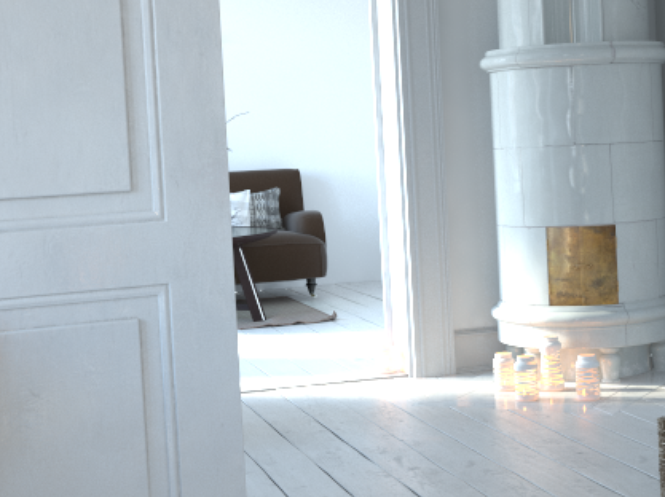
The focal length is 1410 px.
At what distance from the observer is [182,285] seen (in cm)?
257

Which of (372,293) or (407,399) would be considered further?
(372,293)

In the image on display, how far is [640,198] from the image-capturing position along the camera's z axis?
552 cm

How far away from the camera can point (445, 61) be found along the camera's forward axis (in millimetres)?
5936

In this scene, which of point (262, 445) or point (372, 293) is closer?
point (262, 445)

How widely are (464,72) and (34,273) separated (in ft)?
12.3

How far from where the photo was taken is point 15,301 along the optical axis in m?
2.45

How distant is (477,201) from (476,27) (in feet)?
2.43

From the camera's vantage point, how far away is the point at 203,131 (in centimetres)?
256

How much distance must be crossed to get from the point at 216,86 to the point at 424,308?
11.3ft

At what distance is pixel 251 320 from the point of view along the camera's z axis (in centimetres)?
815

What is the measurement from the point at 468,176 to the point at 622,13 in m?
0.97

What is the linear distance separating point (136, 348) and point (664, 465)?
1.63m

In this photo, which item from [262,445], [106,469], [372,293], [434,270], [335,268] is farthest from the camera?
[335,268]

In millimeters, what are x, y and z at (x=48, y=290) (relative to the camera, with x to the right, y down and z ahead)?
(-487, 72, 2471)

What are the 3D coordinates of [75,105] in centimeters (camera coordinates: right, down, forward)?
(-44, -25, 247)

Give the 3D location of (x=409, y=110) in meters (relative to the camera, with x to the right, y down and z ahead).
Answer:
(0.32, -0.57, 5.85)

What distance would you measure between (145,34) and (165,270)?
1.38 feet

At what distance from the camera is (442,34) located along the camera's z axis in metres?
5.93

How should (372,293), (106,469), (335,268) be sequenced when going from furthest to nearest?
1. (335,268)
2. (372,293)
3. (106,469)

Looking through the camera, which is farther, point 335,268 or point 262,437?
point 335,268

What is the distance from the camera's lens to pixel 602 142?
5.45m

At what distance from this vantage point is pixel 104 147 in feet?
8.19
